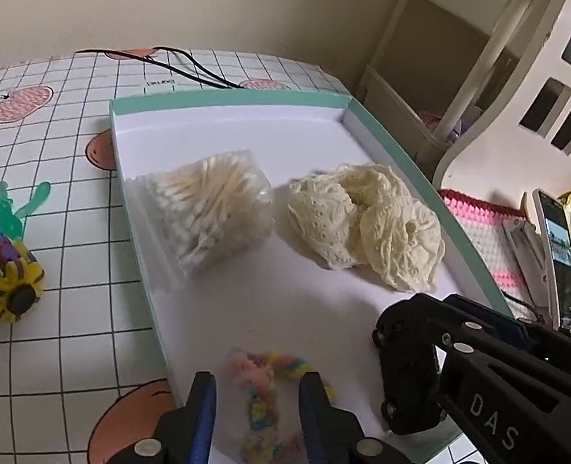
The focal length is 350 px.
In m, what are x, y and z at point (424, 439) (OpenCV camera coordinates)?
(0.079, 0.107, 0.153)

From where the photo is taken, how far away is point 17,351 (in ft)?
0.410

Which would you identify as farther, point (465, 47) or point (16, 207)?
point (465, 47)

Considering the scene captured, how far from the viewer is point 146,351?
0.489 feet

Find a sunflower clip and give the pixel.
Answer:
(9, 277)

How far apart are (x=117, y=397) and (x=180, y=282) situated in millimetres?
62

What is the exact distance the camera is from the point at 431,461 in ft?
0.501

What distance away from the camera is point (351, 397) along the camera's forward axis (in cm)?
16.3

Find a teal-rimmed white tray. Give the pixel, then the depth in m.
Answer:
(393, 146), 0.292 m

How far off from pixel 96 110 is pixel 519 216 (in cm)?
47.6

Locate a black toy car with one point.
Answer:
(407, 363)

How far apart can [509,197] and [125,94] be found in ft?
1.446

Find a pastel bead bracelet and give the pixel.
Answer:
(262, 414)

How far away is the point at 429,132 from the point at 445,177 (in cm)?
10.4

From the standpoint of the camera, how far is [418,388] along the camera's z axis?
0.149 m

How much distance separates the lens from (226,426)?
0.136m

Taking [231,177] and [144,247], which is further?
[231,177]

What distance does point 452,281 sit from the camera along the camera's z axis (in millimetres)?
246

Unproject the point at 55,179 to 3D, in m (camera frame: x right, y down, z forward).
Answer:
(-0.154, -0.043, 0.200)

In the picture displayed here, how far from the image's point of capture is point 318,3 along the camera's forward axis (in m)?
0.415
